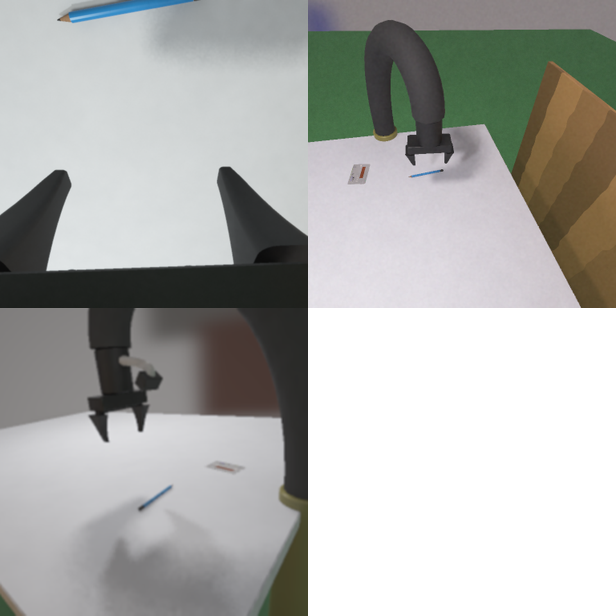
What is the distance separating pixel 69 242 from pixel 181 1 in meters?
0.375

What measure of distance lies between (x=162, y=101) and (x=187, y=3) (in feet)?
0.277

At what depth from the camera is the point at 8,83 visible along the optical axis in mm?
229

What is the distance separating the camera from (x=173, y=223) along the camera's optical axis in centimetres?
35.7

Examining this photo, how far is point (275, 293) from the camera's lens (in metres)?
0.058

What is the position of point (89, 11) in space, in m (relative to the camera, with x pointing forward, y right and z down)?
(0.182, -0.048, -0.108)

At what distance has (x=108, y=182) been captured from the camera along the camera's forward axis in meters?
0.306

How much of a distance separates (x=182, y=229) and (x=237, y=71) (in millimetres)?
253

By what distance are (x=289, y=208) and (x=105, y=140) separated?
0.276 m

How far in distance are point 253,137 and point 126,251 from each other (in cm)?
29.0

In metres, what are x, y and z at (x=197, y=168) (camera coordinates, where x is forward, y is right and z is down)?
(0.286, 0.054, 0.018)

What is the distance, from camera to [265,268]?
0.063m

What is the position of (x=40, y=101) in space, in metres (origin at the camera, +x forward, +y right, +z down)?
(0.239, -0.110, -0.051)

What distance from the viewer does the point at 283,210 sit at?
332 millimetres

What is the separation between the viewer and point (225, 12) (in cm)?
18.3

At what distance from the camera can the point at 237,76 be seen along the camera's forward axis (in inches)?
8.43

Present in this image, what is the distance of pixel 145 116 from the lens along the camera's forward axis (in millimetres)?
244
